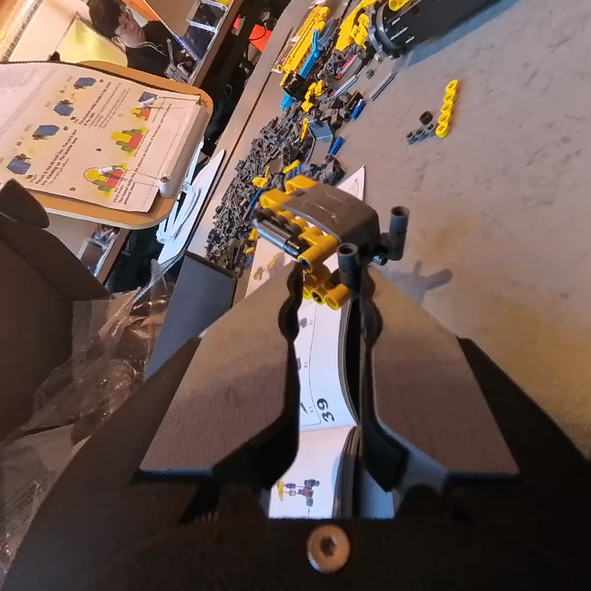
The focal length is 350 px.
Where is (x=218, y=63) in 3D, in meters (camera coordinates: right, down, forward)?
(-0.404, -1.282, 2.037)

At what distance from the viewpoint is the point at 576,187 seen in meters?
0.124

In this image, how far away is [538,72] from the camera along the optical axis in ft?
0.527

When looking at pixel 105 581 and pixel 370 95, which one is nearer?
pixel 105 581

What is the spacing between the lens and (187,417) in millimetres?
75

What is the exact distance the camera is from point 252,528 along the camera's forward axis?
0.172ft

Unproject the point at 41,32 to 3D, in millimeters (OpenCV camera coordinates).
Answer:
(-3304, -3478, 5155)

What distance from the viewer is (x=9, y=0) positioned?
518.1cm

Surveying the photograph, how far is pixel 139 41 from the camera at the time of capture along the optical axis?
7.877ft

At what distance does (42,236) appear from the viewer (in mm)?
319

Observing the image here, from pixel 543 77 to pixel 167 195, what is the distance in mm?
489

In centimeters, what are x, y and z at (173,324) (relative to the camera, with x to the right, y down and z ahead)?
(-9.6, 2.4, 29.8)

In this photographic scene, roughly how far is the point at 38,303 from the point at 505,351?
1.310 ft

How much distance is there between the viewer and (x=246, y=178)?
1.520 feet

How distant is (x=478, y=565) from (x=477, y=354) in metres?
0.050

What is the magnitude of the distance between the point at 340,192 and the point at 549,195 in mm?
84

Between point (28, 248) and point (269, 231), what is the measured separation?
0.951ft

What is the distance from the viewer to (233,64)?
6.806ft

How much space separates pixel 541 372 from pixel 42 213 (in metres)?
0.353
